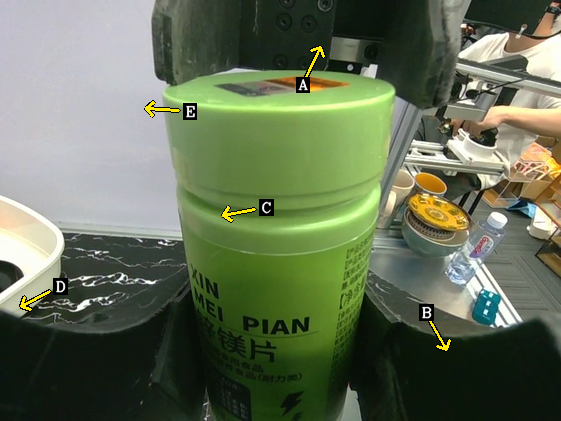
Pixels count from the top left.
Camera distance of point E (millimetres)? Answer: 632
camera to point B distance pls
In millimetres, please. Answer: 49
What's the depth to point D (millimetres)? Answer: 538
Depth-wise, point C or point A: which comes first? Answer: point C
